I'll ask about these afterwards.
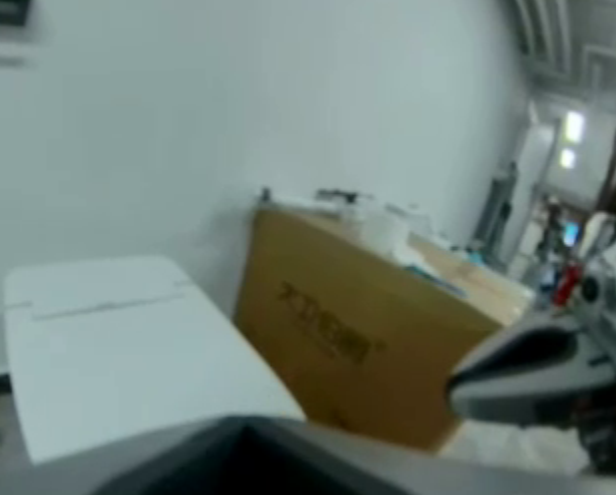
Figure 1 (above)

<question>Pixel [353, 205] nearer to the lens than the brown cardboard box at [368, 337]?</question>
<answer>No</answer>
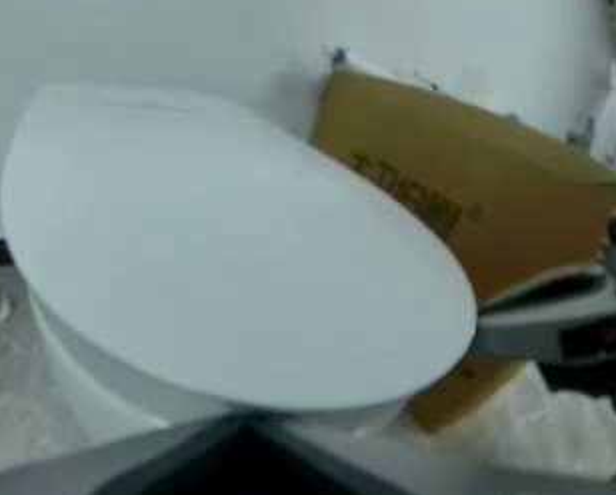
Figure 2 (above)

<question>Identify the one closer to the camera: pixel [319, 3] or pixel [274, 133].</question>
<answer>Pixel [274, 133]</answer>
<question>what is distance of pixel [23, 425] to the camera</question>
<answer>About 322 millimetres</answer>
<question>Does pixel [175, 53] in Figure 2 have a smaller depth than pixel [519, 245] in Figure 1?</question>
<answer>Yes</answer>
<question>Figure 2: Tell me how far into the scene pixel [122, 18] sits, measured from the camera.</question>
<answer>About 496 millimetres</answer>
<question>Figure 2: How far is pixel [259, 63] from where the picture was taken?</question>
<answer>About 736 millimetres</answer>
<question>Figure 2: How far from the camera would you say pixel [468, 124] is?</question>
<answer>About 568 millimetres</answer>
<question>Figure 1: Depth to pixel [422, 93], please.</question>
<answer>About 1476 millimetres</answer>
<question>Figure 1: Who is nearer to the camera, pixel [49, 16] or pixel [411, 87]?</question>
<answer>Pixel [49, 16]</answer>
